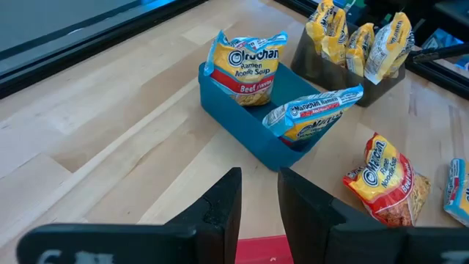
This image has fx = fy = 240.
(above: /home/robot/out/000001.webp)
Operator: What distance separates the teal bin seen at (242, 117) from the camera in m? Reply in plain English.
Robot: Looks like 0.306m.
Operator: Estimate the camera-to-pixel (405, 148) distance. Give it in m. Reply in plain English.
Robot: Approximately 0.429m.
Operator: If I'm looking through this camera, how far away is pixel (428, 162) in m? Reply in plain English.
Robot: 0.422m, roughly.
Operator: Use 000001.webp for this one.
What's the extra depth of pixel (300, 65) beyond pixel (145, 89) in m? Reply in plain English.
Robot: The gap is 0.103m.
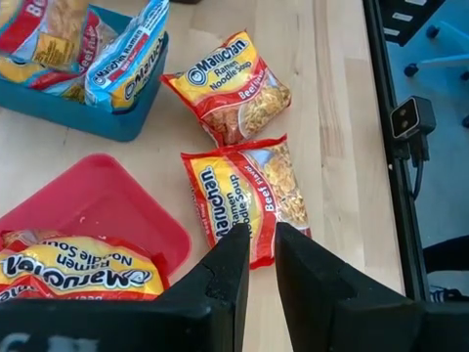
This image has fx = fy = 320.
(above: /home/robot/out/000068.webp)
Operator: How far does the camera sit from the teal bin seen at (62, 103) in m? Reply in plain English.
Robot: Depth: 0.305m.
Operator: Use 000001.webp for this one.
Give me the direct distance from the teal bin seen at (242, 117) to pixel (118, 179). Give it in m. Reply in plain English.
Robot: ~0.166m
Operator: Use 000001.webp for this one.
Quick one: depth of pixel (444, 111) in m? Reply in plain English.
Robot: Close to 0.541m.
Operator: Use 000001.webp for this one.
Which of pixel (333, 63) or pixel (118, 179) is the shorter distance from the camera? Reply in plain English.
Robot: Looks like pixel (118, 179).
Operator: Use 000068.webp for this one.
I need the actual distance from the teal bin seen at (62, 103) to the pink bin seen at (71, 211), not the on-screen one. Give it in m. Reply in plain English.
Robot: Looks like 0.106m.
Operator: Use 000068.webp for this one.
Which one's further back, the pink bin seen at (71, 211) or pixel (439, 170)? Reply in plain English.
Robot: Pixel (439, 170).
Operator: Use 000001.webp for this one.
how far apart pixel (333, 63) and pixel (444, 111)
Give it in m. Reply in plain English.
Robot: The distance is about 0.329m.
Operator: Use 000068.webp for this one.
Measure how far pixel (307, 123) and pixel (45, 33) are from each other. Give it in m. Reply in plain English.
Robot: 0.307m or so.
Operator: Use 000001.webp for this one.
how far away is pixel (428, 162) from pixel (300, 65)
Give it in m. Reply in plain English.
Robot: Estimated: 0.292m.
